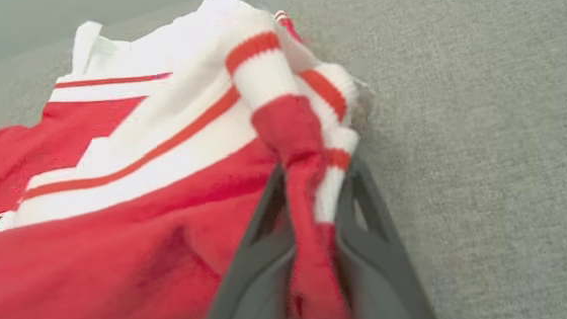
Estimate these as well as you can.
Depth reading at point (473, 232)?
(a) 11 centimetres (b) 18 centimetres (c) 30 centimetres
b
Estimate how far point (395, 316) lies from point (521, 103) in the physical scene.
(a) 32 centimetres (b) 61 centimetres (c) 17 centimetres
c
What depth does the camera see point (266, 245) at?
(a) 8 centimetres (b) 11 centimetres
a
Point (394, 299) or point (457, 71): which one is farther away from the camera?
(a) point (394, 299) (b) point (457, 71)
b
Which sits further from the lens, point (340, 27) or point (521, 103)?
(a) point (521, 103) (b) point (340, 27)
b
